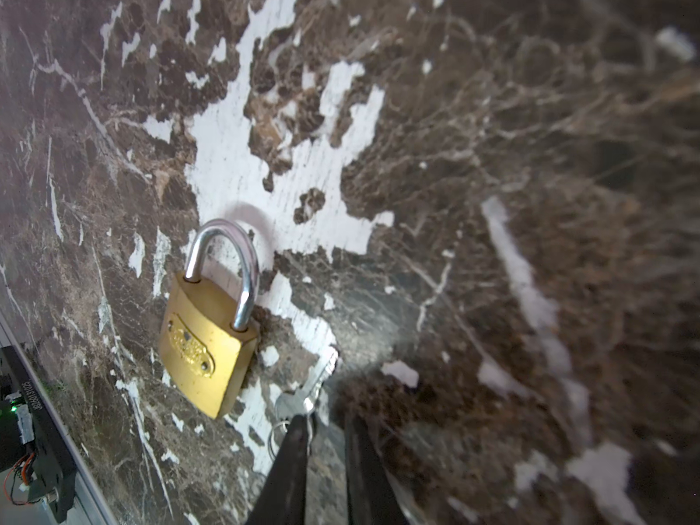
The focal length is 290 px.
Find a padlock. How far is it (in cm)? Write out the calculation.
Location: (207, 346)
Edges: (192, 403), (237, 223)
Apparent size = √((237 - 192)² + (403 - 223)²) = 186 px
Actual size ≈ 7.3 cm
Distance from the camera = focal length · actual size / apparent size = 290 · 7.3 / 186 = 11.4 cm
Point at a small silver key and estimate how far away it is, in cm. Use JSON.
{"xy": [301, 394], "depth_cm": 11.2}
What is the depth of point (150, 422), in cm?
18.2
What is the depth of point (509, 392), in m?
0.074
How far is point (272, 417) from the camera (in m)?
0.122
